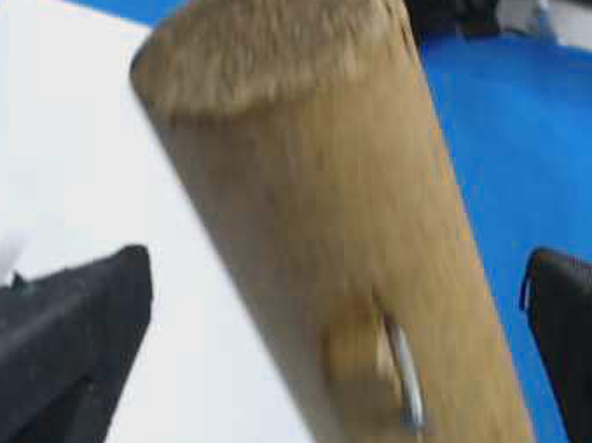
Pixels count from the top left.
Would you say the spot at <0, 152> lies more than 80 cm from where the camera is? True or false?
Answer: False.
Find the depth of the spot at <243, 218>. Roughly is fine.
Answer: 17 cm.
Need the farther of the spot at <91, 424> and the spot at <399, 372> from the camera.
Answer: The spot at <399, 372>.
